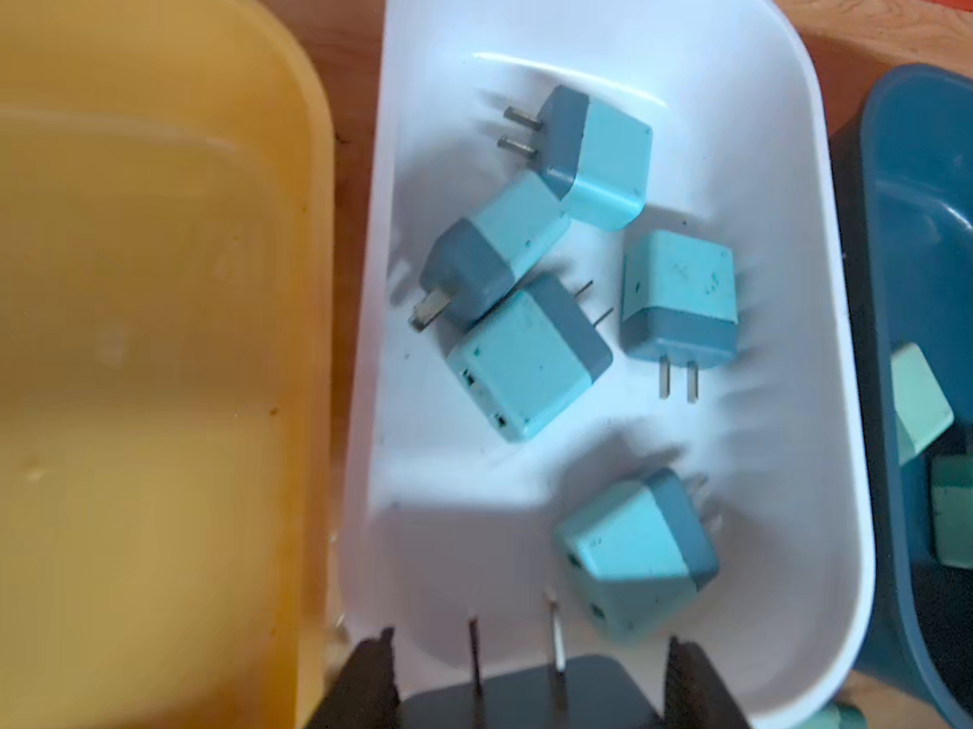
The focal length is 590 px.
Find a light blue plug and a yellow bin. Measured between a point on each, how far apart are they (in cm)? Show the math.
Light blue plug: pixel (633, 541), depth ≈ 20.1 cm
Yellow bin: pixel (3, 133), depth ≈ 18.8 cm
Gap in the image plane ≈ 24.1 cm
Depth gap = 20.1 − 18.8 = 1.3 cm
Total distance = √(gap in the image plane² + depth gap²) = √(24.1² + 1.3²) = 24.1 cm
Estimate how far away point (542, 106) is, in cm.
25.8
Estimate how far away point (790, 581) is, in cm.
20.0
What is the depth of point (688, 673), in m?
0.084
